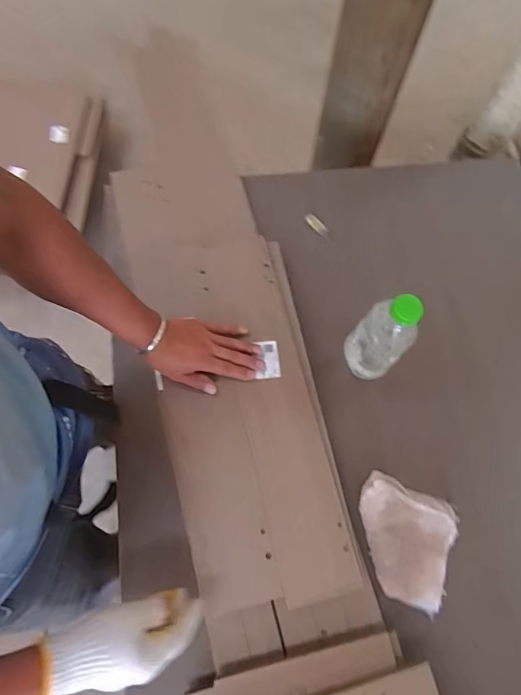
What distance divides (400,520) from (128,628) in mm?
409

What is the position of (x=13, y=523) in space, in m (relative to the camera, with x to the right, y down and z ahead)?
(-0.222, 0.158, 0.402)

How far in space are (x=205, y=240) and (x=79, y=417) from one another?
1.198ft

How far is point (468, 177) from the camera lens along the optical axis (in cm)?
82.2

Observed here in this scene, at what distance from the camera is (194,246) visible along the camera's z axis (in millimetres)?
765

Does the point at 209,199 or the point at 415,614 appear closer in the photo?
the point at 415,614

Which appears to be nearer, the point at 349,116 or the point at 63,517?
the point at 63,517

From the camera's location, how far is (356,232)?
2.784 ft

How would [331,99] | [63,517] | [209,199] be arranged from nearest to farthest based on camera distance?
[63,517]
[209,199]
[331,99]

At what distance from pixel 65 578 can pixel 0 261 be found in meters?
0.442

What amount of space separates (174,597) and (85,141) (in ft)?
4.461

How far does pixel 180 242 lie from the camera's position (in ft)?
2.512

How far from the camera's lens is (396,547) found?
0.655m

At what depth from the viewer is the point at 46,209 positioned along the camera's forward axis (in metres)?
0.441

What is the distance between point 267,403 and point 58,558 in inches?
13.70

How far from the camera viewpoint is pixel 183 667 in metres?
0.606

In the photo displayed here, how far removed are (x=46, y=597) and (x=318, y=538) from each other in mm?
373

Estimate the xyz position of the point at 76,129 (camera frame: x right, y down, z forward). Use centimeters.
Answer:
(-57.4, -68.1, 139.6)

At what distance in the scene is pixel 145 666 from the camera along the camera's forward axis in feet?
1.459

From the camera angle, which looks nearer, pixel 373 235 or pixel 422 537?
pixel 422 537

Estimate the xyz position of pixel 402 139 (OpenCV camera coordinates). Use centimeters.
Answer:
(51.9, -75.9, 163.4)

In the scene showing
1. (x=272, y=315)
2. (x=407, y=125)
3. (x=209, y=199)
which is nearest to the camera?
(x=272, y=315)

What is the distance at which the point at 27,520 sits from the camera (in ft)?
1.421
